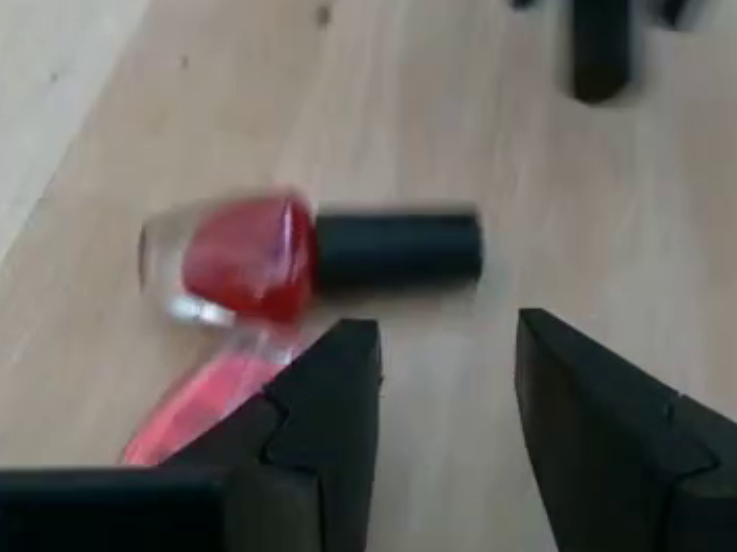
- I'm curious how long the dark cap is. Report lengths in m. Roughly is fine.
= 0.03
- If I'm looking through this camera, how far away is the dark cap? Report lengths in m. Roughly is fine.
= 0.13
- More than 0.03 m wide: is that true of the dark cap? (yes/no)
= No.
